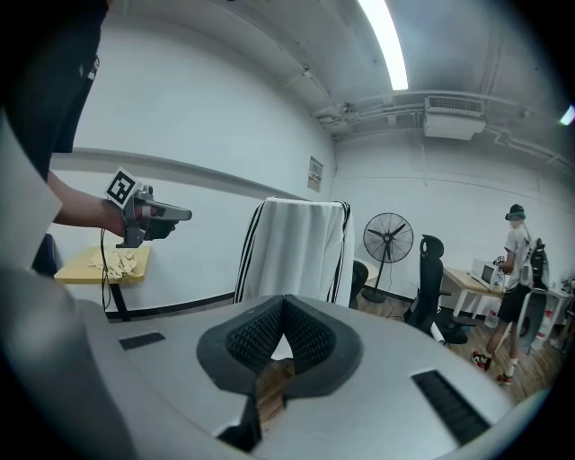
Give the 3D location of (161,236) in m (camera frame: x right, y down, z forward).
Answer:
(-0.317, 0.018, 0.267)

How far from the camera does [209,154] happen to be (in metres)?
1.04

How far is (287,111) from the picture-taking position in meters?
1.59

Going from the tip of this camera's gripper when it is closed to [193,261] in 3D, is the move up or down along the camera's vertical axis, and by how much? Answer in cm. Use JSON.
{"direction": "down", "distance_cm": 27.6}

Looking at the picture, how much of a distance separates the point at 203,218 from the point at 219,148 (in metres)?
0.70

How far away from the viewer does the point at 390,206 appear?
2047 mm

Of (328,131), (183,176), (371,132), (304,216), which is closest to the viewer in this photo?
(304,216)

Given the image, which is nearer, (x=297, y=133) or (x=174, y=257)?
(x=174, y=257)

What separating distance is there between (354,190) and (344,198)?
0.24m

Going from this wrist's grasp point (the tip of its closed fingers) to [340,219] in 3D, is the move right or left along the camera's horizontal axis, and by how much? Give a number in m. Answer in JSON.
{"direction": "right", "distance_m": 0.163}

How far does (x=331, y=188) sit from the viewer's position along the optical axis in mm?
2737

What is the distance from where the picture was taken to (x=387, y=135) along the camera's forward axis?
1.95 meters

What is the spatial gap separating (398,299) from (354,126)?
3.43 meters

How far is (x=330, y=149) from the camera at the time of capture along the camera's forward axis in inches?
100.31

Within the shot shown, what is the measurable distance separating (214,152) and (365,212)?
250.8cm

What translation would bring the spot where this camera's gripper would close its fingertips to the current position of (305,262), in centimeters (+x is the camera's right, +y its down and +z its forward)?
(5.8, 4.6, 29.0)

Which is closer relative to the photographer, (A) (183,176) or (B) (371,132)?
(A) (183,176)

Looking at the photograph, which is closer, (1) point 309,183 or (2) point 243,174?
(2) point 243,174

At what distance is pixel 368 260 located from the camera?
2.26 metres

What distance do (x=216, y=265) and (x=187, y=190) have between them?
33.19 inches

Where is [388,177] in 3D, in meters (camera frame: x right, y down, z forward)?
(1.815, -0.943, 2.039)

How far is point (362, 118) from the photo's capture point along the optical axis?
1820 mm

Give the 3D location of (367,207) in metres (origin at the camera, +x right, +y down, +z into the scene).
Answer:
(1.490, -0.404, 2.308)

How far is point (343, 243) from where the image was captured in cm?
39.4

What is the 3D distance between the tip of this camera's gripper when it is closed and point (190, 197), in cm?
141.3

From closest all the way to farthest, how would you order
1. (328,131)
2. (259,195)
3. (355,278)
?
(355,278) → (259,195) → (328,131)

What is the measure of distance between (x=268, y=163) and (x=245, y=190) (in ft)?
1.36
